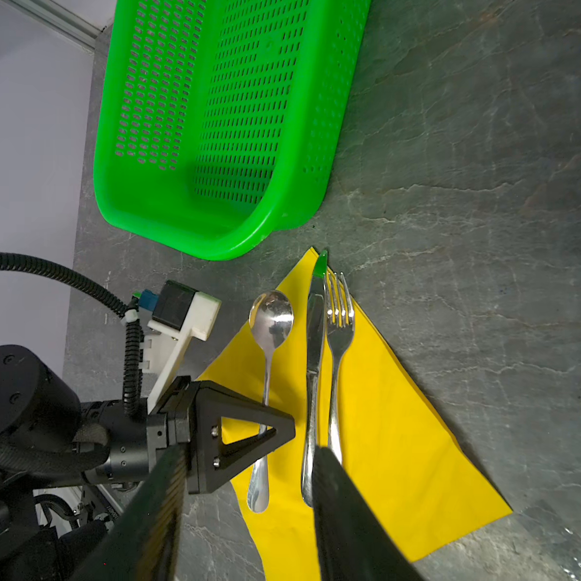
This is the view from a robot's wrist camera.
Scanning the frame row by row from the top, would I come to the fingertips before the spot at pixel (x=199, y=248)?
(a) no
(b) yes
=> a
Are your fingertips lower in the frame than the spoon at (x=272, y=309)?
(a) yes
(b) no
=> a
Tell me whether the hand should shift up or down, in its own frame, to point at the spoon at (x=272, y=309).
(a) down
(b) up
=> a
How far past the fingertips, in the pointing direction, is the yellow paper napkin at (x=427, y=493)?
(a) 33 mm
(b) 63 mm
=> b
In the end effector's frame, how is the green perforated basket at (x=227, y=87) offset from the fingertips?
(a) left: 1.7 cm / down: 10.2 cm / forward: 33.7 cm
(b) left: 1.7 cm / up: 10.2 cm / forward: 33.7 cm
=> b
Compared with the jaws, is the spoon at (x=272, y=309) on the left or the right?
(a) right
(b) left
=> a
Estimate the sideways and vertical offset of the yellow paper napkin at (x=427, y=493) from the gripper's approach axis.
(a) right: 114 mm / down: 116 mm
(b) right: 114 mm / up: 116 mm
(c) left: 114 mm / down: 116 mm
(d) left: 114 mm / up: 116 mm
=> a
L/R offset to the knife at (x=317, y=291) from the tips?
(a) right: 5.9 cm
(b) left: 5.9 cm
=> a
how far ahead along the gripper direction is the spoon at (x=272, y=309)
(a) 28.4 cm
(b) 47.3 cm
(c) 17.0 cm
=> c
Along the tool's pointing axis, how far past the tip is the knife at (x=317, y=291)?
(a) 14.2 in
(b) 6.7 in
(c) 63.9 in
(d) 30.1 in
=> b
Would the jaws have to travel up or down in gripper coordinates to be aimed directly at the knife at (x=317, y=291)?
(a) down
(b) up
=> a
